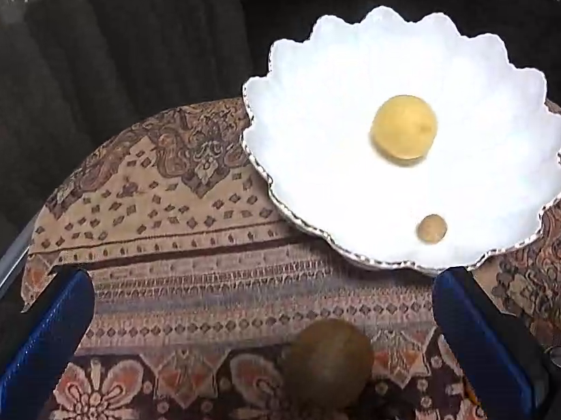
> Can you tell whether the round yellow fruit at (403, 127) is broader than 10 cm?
no
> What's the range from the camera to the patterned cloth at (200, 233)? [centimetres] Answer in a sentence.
The range from the camera to the patterned cloth at (200, 233) is 35.1 cm.
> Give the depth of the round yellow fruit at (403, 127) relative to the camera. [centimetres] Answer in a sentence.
The distance between the lens and the round yellow fruit at (403, 127) is 33.6 cm.
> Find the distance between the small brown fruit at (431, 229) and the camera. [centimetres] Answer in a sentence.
Measured from the camera, the small brown fruit at (431, 229) is 29.2 cm away.
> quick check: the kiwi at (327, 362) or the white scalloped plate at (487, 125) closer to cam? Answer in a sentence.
Of the kiwi at (327, 362) and the white scalloped plate at (487, 125), the shallower in depth is the kiwi.
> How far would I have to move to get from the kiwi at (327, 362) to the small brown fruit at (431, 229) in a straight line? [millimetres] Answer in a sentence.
The actual distance between the kiwi at (327, 362) and the small brown fruit at (431, 229) is close to 127 mm.
